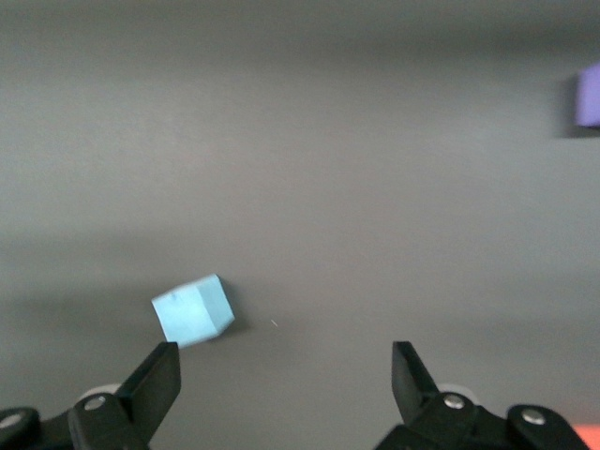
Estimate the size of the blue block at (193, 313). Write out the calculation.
Actual span ≈ 8.0 cm
Edges: (161, 326), (226, 300)
Span in the image = √((226 - 161)² + (326 - 300)²) = 70 px
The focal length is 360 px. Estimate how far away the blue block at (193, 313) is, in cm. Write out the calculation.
Distance from the camera = focal length · actual span / span in the image = 360 · 8.0 / 70 = 41.1 cm
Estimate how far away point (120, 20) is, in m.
0.44
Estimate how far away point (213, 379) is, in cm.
47.4
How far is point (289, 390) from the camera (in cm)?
46.5
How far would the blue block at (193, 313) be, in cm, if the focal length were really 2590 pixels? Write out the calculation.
Distance from the camera = focal length · actual span / span in the image = 2590 · 8.0 / 70 = 296.0 cm
